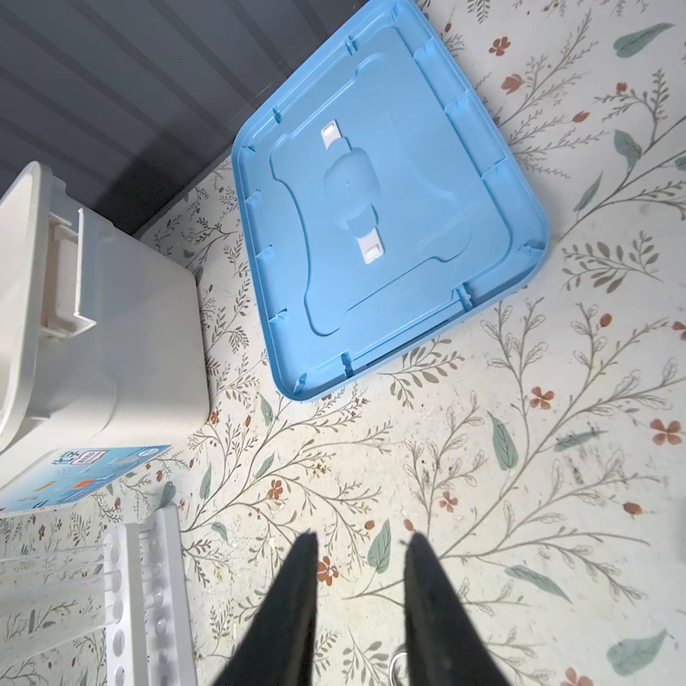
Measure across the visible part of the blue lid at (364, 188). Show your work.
Real size ≈ 25.5 cm
Edge pixels: (248, 253), (491, 119)
Size in the image = √((491 − 248)² + (253 − 119)²) = 277 px
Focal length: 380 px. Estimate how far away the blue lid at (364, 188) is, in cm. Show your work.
Depth = focal length × real size ÷ size in the image = 380 × 25.5 ÷ 277 = 35.0 cm
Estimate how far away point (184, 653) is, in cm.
32.4
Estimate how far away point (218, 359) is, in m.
0.41
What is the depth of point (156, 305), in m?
0.38
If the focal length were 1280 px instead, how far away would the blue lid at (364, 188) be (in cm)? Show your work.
Depth = focal length × real size ÷ size in the image = 1280 × 25.5 ÷ 277 = 117.8 cm
